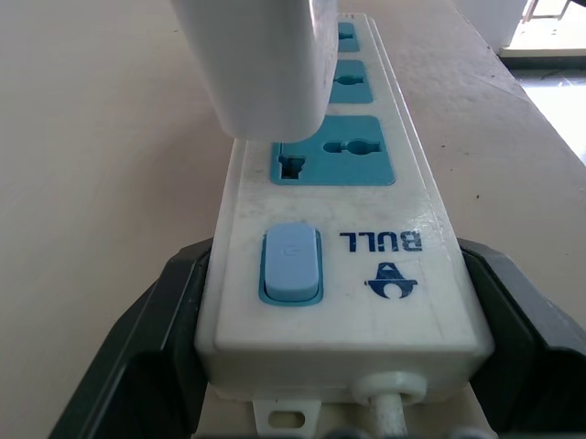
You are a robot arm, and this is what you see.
The power strip at x=333, y=229 appears at a camera distance of 8.4 centimetres.
From where the picture was taken, pixel x=330, y=385 is about 7.6 centimetres away.
As far as I can tell, pixel x=341, y=387 is 7.6 centimetres from the camera.
A string stretched from pixel x=328, y=370 to pixel x=298, y=390 would measure 1.2 centimetres.
From where the picture was taken, pixel x=298, y=390 is about 7.8 centimetres away.
The distance between the lens and pixel x=381, y=277 is 7.5 centimetres.
The power strip at x=333, y=229 and pixel x=341, y=387 are 3.4 centimetres apart.
Along the camera's viewing axis, pixel x=407, y=293 is 7.2 centimetres out.
